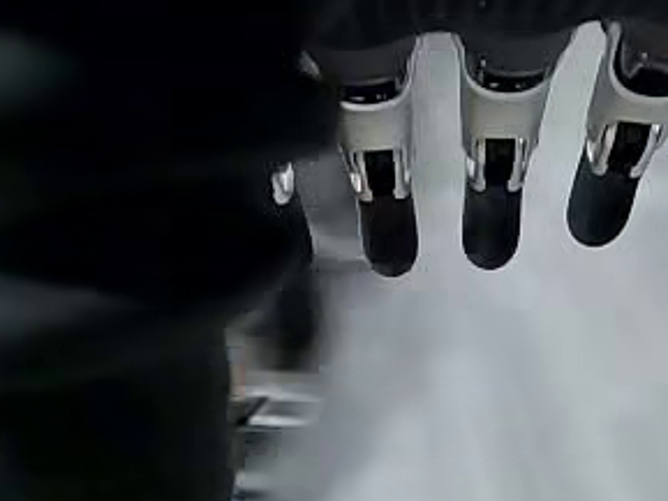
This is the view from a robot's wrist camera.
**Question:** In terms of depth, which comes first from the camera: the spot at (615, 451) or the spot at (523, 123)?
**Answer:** The spot at (523, 123).

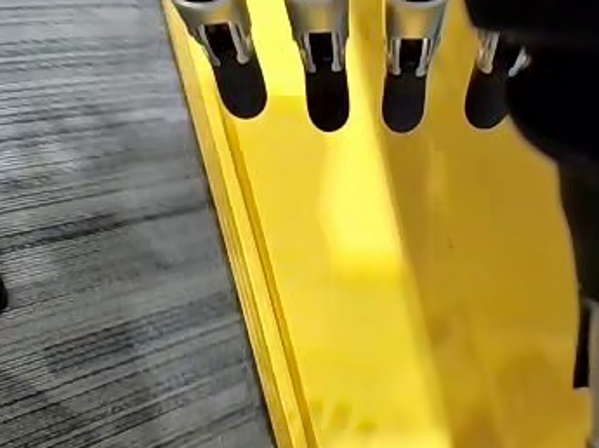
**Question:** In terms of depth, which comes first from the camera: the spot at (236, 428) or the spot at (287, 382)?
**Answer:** The spot at (287, 382).

